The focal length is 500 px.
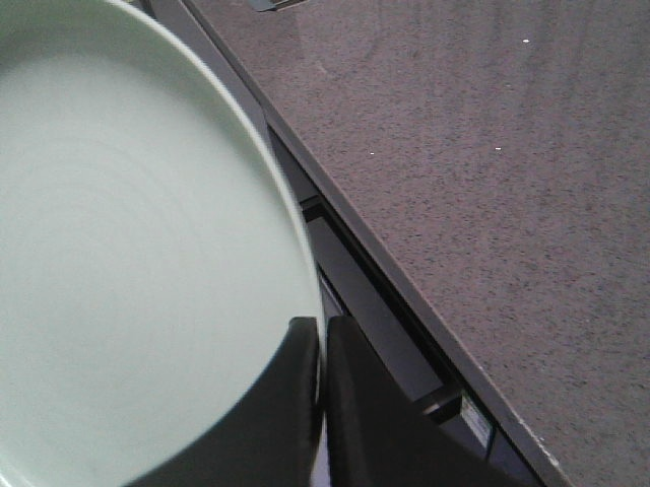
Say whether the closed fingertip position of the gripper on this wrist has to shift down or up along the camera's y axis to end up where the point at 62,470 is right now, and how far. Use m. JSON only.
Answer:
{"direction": "down", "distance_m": 0.055}

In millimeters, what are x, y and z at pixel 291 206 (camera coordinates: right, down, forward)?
(-8, -6, 132)

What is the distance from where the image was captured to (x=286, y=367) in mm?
90

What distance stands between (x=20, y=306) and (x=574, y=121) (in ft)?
2.023

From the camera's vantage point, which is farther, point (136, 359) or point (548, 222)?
point (548, 222)

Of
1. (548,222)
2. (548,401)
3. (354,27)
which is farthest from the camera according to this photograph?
(354,27)

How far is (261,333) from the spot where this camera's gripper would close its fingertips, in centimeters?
3.1

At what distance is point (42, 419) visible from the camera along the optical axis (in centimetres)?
17.4

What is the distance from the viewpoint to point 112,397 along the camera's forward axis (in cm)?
16.3

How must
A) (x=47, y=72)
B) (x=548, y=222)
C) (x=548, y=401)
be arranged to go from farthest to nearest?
(x=548, y=222) > (x=548, y=401) > (x=47, y=72)

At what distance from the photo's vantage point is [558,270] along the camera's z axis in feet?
1.537

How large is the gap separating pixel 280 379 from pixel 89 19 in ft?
0.364

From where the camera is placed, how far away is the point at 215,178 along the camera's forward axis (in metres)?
0.141

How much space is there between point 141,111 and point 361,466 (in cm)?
11.7

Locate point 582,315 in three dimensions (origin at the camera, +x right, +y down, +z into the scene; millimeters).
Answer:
(224, 76, 435)

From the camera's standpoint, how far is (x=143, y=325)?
155 millimetres

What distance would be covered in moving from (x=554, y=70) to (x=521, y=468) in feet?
1.704

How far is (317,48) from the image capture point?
823 millimetres

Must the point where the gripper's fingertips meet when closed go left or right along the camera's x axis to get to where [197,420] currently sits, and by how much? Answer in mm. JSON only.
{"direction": "left", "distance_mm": 39}

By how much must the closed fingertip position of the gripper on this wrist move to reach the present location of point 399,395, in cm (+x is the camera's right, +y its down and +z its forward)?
(1.3, -0.2, -3.7)

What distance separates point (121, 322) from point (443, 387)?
1.594 ft

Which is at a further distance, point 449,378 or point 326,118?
point 326,118

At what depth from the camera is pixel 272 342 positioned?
0.145 metres

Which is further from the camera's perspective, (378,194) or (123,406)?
(378,194)

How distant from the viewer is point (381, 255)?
1.741ft

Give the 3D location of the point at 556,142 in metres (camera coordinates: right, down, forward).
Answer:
(0.270, -0.099, 0.585)

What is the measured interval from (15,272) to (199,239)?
0.228ft
